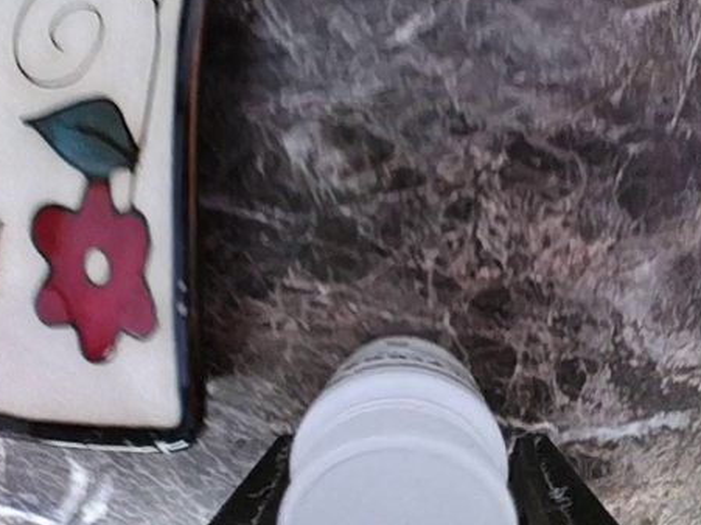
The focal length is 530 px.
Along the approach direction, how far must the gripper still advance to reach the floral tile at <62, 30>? 5.6 centimetres
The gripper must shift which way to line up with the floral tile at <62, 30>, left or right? left
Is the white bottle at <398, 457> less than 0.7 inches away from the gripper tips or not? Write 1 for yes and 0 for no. 0
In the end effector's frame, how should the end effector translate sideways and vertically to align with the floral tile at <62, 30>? 8.9 centimetres left, then 7.6 centimetres up
